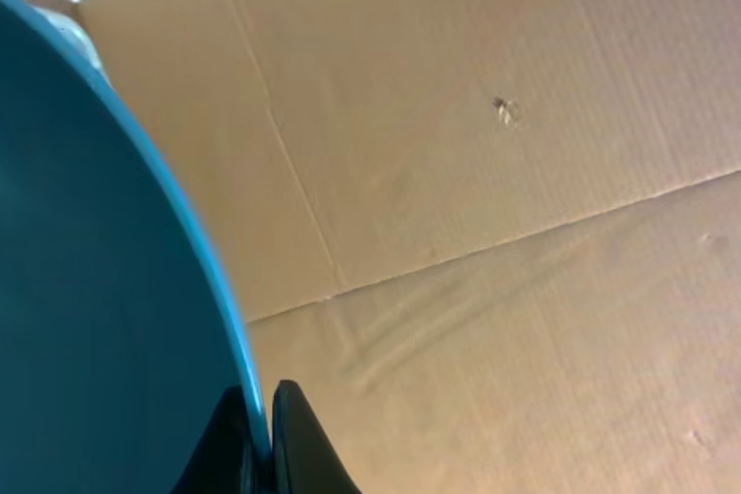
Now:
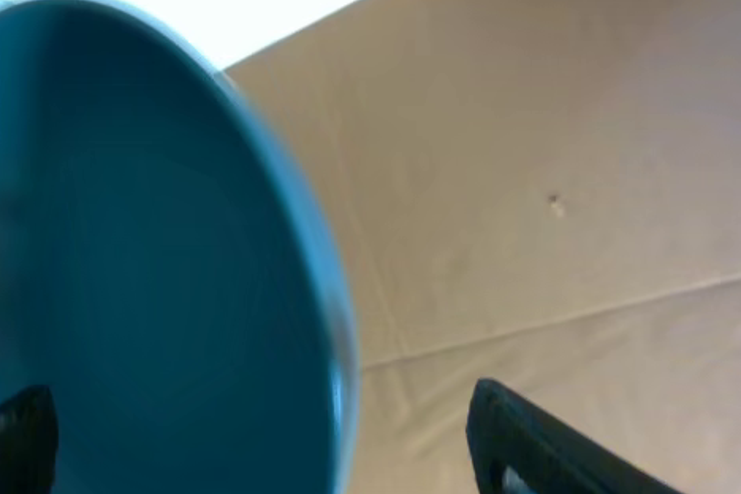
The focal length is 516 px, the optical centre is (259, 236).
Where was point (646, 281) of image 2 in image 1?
[602, 191]
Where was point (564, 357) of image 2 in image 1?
[512, 281]
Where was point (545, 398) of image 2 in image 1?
[493, 325]
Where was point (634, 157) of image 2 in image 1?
[591, 44]
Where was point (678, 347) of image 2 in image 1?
[634, 263]
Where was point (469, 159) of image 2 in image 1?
[402, 61]
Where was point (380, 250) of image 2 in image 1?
[310, 177]
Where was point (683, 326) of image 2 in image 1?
[640, 240]
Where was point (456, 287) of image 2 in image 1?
[394, 212]
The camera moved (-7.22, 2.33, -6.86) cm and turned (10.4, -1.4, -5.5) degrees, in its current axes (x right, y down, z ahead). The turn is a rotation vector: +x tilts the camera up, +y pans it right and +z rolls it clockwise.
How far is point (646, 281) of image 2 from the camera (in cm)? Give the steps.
In image 1: (602, 191)
Lens distortion: small
With the camera's turn undone = (602, 191) rotated by (-10.4, 1.4, 5.5) degrees = (621, 319)
Shift in y = 319 − 281 = 38 px
Pixels from centre = 319 − 236 = 83 px
Depth = (focal length × move down − pixels from centre × move ahead) ÷ shift = (516 × 2.33 − 83 × (-6.86)) ÷ 38 = (1202.28 − (-569.38)) ÷ 38 = 1771.66 ÷ 38 = 46.6 cm
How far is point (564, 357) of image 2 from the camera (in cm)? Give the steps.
In image 1: (512, 281)
Lens distortion: small
With the camera's turn undone = (512, 281) rotated by (-10.4, 1.4, 5.5) degrees = (527, 405)
Shift in y = 405 − 357 = 48 px
Pixels from centre = 405 − 236 = 169 px
Depth = (focal length × move down − pixels from centre × move ahead) ÷ shift = (516 × 2.33 − 169 × (-6.86)) ÷ 48 = (1202.28 − (-1159.34)) ÷ 48 = 2361.62 ÷ 48 = 49.2 cm
